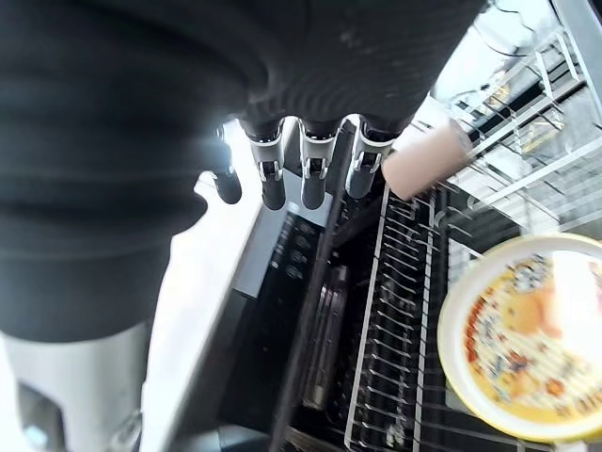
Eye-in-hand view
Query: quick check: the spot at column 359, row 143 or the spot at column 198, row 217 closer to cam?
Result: spot at column 198, row 217
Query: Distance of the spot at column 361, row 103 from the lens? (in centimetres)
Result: 8.2
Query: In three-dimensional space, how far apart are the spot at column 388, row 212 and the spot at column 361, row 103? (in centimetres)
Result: 45.8
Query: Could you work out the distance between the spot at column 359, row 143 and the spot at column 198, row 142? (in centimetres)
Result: 9.4
